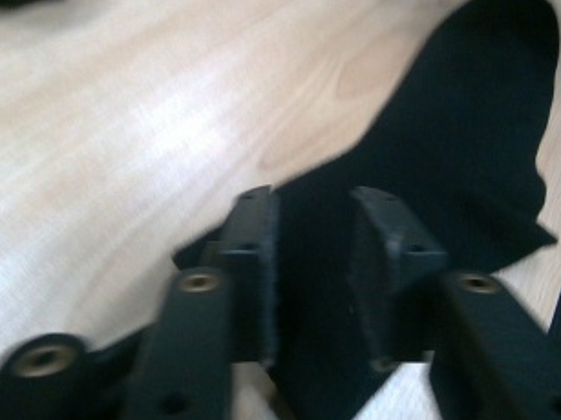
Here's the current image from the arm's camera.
Q1. What's the camera's distance to the sock seen at (455, 152)? Round it.
A1. 18 centimeters

Q2. What's the camera's distance to the point at (329, 296)? Round it.
A2. 12 centimeters

Q3. What's the camera's distance to the point at (402, 55)? Round it.
A3. 22 centimeters

Q4. What's the camera's distance to the point at (530, 57)? Round it.
A4. 24 centimeters

Q5. What's the camera's distance to the point at (538, 227)? Round it.
A5. 17 centimeters

Q6. What's the camera's distance to the point at (391, 115)? Round it.
A6. 19 centimeters

Q7. I'd like to know the distance between the point at (530, 57) and the sock seen at (455, 152). Round it.
A7. 11 centimeters

